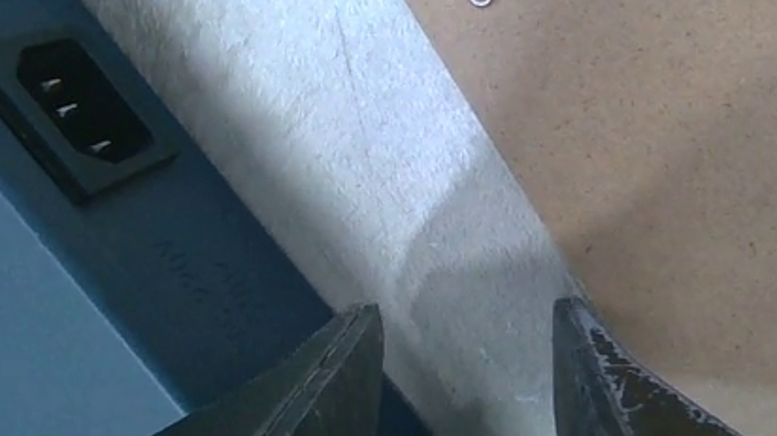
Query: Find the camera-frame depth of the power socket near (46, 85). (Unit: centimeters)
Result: 13.8 cm.
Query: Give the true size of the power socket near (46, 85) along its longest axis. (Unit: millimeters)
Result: 30 mm.
